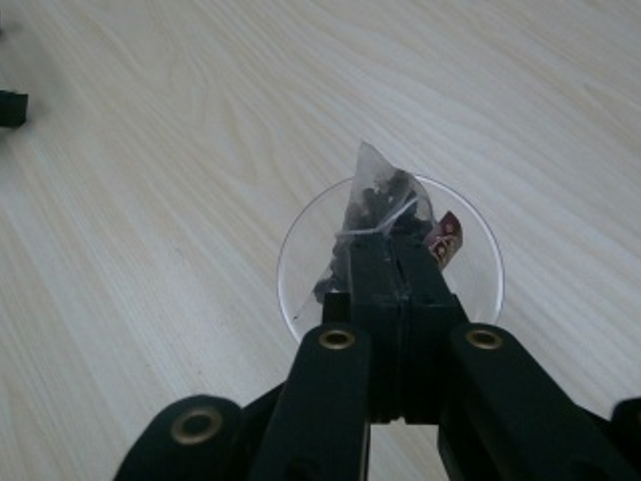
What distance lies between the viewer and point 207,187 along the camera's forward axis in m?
0.265

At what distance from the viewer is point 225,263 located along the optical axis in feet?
0.807

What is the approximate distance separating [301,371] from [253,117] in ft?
0.781

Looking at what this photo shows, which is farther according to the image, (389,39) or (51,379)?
(389,39)

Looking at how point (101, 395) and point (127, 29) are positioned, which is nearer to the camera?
point (101, 395)

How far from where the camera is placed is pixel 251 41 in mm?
303

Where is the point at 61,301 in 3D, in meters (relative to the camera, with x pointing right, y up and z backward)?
(-0.146, -0.034, -0.253)

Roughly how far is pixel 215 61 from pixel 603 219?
0.261 metres

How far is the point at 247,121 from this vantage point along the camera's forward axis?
27.9cm

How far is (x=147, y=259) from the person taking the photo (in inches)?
10.01

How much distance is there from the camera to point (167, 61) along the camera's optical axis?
30.7 centimetres

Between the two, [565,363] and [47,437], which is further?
[47,437]

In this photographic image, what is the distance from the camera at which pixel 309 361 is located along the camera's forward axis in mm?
68

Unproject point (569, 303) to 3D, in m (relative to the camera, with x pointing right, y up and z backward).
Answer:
(0.125, -0.032, -0.211)

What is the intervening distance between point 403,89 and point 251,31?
118 millimetres

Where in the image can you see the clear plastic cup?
[469, 263]

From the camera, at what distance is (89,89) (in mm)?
309

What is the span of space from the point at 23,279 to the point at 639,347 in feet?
1.091
